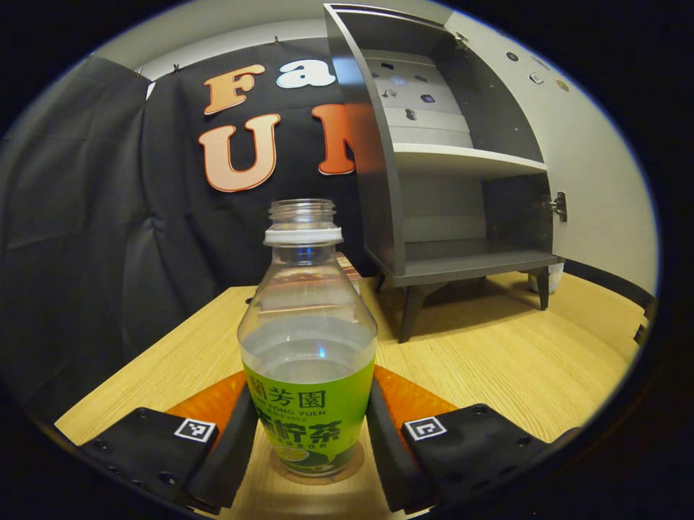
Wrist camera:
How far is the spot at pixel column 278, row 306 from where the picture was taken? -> about 9.0cm
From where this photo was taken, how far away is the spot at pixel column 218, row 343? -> about 35.1cm
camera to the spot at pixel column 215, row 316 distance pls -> about 46.8cm
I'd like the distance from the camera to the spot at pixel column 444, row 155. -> about 28.8cm
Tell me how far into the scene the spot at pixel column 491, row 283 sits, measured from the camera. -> about 55.7cm
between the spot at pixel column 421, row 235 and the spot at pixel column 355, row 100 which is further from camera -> the spot at pixel column 421, row 235
